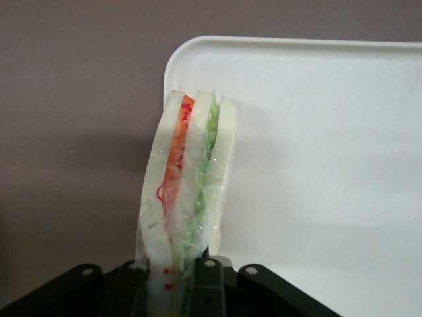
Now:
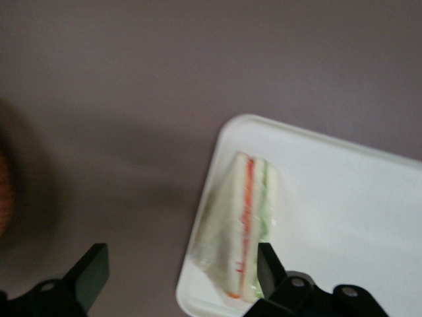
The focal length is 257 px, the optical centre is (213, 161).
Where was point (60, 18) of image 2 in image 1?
out of view
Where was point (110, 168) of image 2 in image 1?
[42, 164]
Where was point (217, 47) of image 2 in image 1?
out of view
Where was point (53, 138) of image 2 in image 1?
out of view
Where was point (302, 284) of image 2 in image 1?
on the gripper
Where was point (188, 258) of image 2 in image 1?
hidden
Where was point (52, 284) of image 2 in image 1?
on the gripper
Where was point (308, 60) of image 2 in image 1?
out of view
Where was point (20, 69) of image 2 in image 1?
out of view
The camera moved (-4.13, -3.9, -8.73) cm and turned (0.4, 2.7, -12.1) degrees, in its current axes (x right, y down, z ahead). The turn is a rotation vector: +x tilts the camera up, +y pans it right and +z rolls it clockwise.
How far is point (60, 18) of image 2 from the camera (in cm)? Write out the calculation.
Match in image 1: out of view, so can't triangulate
Depth ≈ 29.5 cm
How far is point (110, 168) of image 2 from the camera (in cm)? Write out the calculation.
Match in image 1: (42, 164)
Lens distortion: small
Corrected for the turn = (42, 164) rotated by (-0.4, -2.7, 12.1) degrees = (27, 128)
Shift in x = 27 − 110 = -83 px
Pixels from centre = 27 − 213 = -186 px
Depth = (focal length × move right − pixels from centre × move ahead) ÷ shift = (257 × (-4.13) − (-186) × (-8.73)) ÷ (-83) = (-1061.41 − 1623.78) ÷ (-83) = -2685.19 ÷ (-83) = 32.4 cm
